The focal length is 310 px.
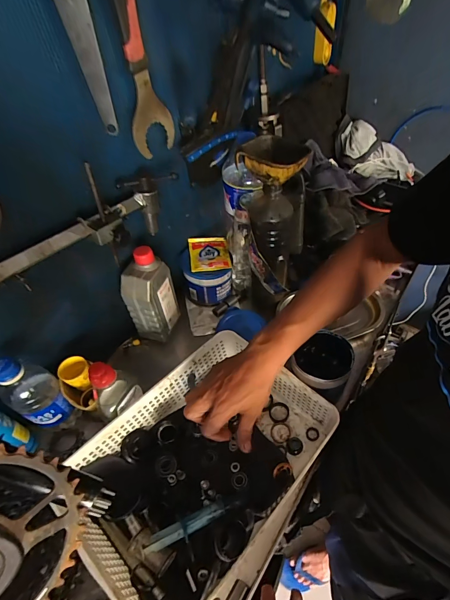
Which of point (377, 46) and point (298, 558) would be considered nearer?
point (377, 46)

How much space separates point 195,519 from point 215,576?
0.072 metres

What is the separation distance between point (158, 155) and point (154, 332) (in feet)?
0.975

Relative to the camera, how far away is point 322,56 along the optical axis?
2.604 ft

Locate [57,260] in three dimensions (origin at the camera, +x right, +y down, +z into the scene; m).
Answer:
(-0.221, -0.050, 0.481)

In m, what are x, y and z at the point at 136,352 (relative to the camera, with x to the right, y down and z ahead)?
(-0.162, 0.107, 0.633)

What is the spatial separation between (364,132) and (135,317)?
78.5 cm

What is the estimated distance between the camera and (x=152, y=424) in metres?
0.517

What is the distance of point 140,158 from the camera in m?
0.516

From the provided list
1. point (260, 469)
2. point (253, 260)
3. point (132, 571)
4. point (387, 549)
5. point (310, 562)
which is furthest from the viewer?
point (310, 562)

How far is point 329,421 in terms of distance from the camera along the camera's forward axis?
0.429m

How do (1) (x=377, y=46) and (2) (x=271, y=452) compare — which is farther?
(1) (x=377, y=46)

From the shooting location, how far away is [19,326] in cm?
48.8

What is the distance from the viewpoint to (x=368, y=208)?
2.580 ft

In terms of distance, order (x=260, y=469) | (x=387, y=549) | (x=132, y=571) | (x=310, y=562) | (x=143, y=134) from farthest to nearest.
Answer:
(x=310, y=562)
(x=143, y=134)
(x=260, y=469)
(x=132, y=571)
(x=387, y=549)

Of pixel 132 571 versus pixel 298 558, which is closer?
pixel 132 571

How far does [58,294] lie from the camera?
1.696 ft

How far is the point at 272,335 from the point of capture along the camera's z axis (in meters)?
0.422

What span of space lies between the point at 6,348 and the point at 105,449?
193mm

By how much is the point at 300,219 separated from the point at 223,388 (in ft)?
1.520

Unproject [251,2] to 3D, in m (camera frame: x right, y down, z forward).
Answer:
(0.039, -0.363, 0.424)

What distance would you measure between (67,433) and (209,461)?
0.233 m

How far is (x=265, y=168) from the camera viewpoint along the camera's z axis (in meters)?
0.458
